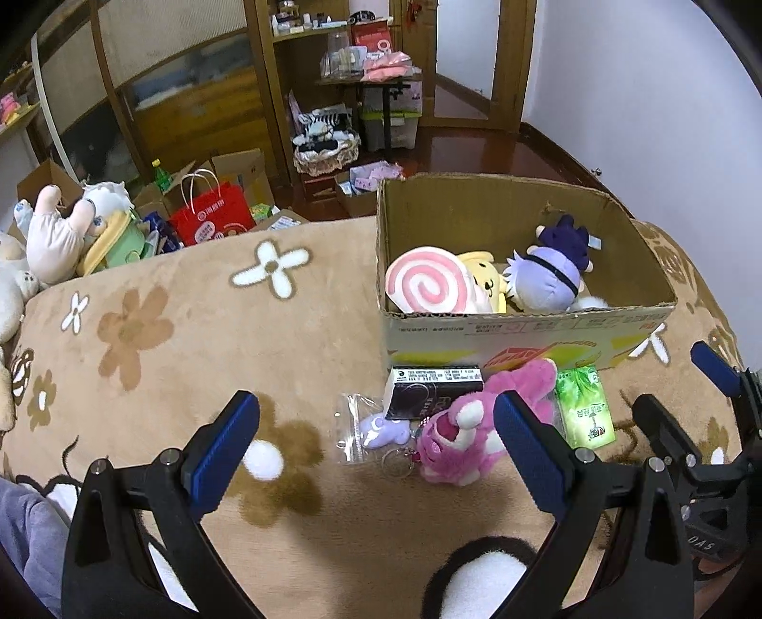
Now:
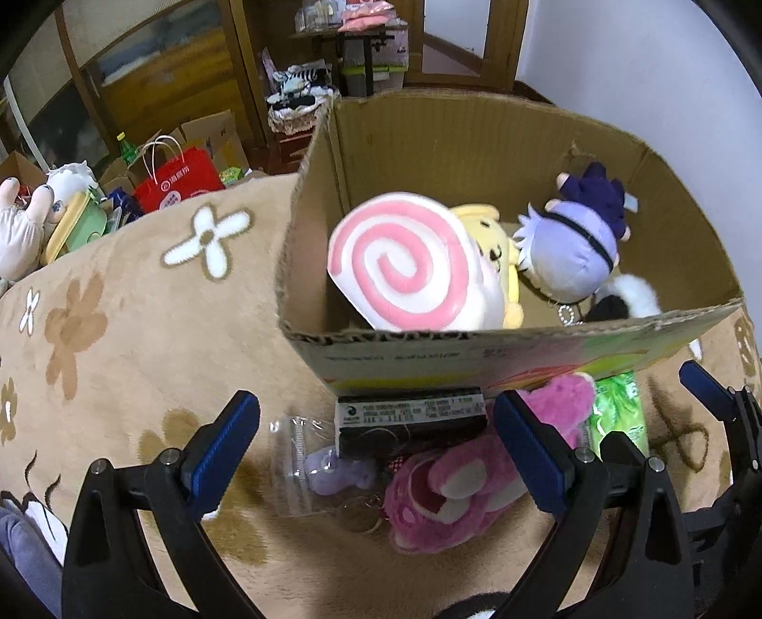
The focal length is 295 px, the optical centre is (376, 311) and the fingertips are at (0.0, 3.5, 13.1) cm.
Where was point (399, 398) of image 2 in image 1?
[428, 367]
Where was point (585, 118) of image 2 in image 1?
[557, 183]
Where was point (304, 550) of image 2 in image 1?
[351, 497]
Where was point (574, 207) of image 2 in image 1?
[546, 250]
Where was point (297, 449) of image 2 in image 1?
[353, 415]
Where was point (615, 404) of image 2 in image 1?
[578, 386]
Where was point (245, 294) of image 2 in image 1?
[309, 311]
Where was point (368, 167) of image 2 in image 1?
[405, 225]
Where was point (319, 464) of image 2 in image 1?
[370, 424]
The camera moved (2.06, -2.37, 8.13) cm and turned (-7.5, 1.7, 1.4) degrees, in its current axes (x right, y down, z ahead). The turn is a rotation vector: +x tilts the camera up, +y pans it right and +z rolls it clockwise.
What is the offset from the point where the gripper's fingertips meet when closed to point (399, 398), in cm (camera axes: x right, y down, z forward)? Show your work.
In image 1: (428, 367)
Lens distortion: small
Corrected for the turn = (428, 367) rotated by (7.5, -1.7, -1.4) degrees = (419, 326)
Disparity in y = 326 - 398 = -72 px
Pixels from centre = 326 - 311 = 15 px
Depth = (focal length × move down - pixels from centre × move ahead) / disparity = (295 × (-2.37) - 15 × 8.13) / (-72) = (-699.15 - 121.95) / (-72) = -821.1 / (-72) = 11.4 cm
Right of the camera = (x - centre x) × depth / focal length = (399 - 376) × 11.4 / 295 = 0.9 cm
Down from the camera = (y - centre y) × depth / focal length = (398 - 311) × 11.4 / 295 = 3.4 cm
From the fingertips = (right, down, depth) - fingertips = (0.9, 3.4, 11.4) - (0.0, 3.5, 13.1) = (0.9, -0.1, -1.7) cm
Is that point where the fingertips would close? yes
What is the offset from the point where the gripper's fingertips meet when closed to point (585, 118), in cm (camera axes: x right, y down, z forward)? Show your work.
In image 1: (557, 183)
Lens distortion: too large to triangulate
Depth by eye ≈ 12.7 cm
Right of the camera ≈ 14.0 cm
Down from the camera ≈ -13.0 cm
From the fingertips = (right, down, depth) - fingertips = (14.0, -13.0, 12.7) - (0.0, 3.5, 13.1) = (14.0, -16.5, -0.4) cm
Is that point where the fingertips would close? no
